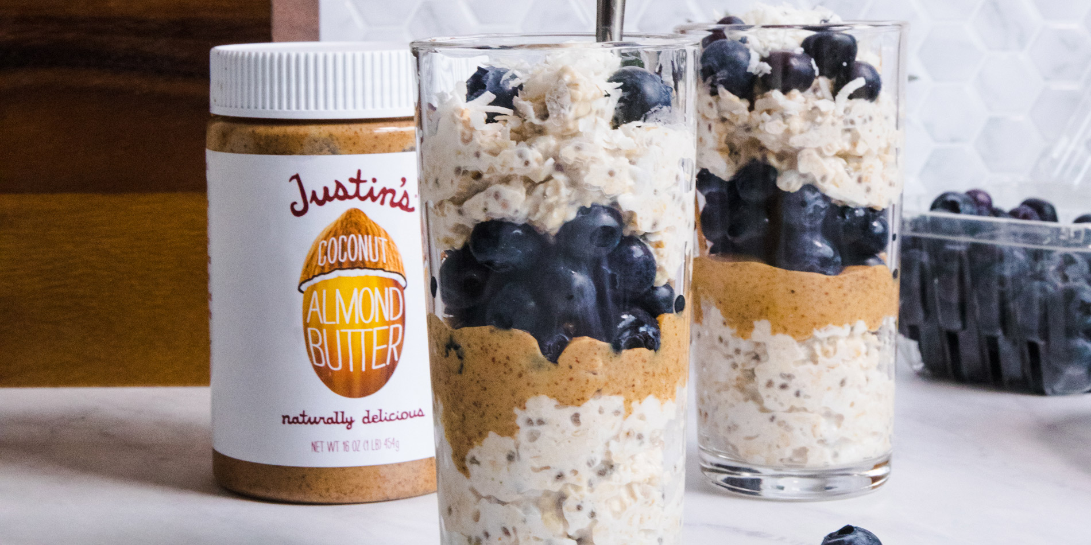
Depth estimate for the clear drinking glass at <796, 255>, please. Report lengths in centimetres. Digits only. 46.6
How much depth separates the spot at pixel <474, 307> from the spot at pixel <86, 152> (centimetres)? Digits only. 21.1
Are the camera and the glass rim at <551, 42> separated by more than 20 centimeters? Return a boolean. true
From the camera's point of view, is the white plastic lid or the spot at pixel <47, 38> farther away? spot at pixel <47, 38>
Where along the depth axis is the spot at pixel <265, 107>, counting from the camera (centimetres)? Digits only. 46.0
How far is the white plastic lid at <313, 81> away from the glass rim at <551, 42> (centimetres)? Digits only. 10.3
